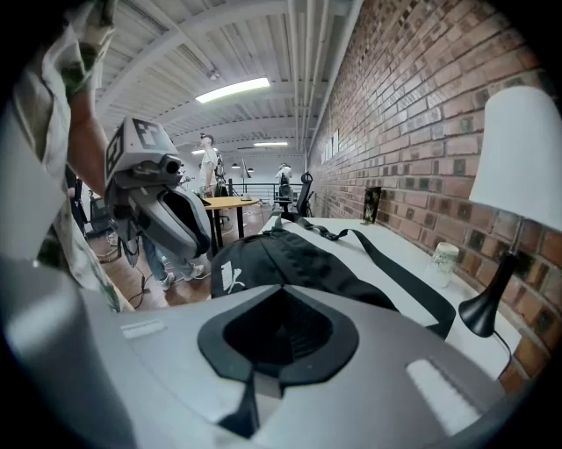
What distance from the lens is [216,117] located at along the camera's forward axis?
3.092 metres

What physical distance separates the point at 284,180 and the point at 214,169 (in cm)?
249.9

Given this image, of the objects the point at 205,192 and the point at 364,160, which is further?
the point at 205,192

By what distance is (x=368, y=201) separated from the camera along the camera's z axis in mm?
616

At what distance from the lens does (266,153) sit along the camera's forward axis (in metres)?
4.648

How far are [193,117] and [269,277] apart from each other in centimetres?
493.8

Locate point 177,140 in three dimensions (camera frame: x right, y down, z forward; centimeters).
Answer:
(-416.4, -321.3, 393.7)

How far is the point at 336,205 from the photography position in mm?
1471

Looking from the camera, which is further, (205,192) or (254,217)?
(254,217)

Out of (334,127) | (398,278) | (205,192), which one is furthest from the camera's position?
(205,192)

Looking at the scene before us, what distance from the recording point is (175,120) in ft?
7.691

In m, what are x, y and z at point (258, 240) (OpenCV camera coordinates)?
(-0.063, 0.049, 0.337)

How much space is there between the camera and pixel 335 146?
4.832 feet

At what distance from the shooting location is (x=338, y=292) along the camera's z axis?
0.552ft

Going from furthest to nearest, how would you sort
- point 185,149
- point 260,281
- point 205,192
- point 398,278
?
point 185,149, point 205,192, point 398,278, point 260,281

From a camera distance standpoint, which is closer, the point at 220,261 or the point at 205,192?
the point at 220,261

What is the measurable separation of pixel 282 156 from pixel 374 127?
4.501 m

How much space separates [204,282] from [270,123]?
431.9cm

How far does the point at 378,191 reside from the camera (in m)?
0.577

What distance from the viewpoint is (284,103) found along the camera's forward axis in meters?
2.649

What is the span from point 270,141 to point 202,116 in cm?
245.5

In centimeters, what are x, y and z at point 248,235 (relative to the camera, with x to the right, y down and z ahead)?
(-66.1, 26.0, 244.7)

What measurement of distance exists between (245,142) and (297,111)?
277.9 centimetres
